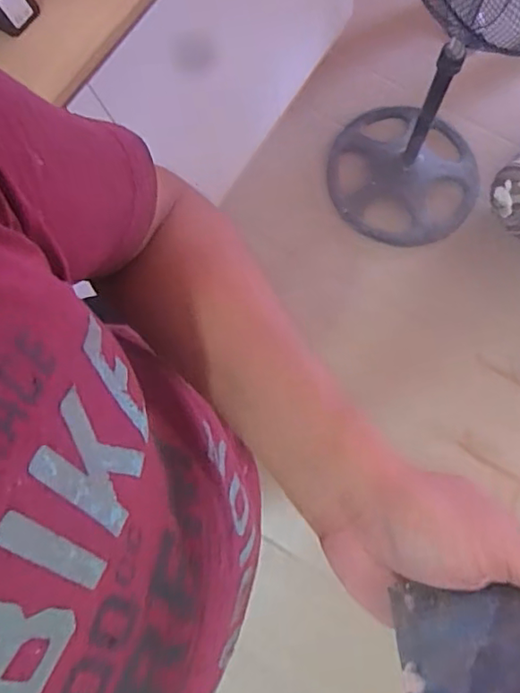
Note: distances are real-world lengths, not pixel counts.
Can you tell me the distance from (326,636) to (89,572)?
1285 mm

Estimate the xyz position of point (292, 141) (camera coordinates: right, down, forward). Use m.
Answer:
(0.098, -0.621, 1.593)

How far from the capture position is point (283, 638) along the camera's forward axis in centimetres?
144.3

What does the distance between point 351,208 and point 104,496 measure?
1.369 meters

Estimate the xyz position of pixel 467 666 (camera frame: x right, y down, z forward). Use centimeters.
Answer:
(10.1, 14.6, 30.0)

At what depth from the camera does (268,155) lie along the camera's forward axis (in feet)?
5.155

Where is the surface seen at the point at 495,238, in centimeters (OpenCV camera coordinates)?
(62.4, -28.9, 140.3)

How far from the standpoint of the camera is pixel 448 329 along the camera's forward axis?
1452mm

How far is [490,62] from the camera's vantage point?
151.7 cm

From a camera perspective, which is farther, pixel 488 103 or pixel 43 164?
pixel 488 103

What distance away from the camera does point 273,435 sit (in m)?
0.349

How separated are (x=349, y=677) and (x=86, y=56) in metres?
1.332

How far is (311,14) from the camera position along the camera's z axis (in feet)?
4.320

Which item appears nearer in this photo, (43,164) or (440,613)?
(43,164)

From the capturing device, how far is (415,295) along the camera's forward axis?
1.471 meters

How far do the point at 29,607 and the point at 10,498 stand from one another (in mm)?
44

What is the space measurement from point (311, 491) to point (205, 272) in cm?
14.7

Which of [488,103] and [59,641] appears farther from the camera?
[488,103]

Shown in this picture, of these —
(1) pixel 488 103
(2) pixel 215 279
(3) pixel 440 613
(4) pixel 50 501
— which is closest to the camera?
(4) pixel 50 501

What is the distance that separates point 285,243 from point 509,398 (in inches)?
27.91

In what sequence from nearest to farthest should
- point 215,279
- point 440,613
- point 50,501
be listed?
point 50,501 < point 440,613 < point 215,279

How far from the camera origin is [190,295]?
37.2cm

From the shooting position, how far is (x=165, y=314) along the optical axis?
0.378 metres
